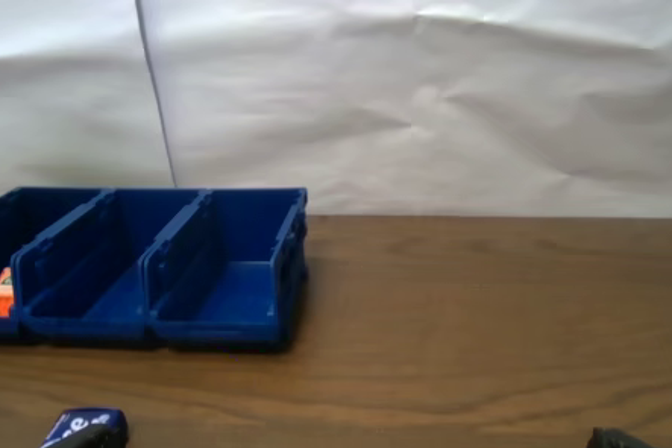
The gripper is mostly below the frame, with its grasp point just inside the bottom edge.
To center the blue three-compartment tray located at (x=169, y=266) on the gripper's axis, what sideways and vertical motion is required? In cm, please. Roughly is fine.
Move 15 centimeters to the left and 10 centimeters down.
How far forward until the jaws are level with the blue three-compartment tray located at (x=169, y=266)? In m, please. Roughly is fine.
0.26 meters along the approach axis.
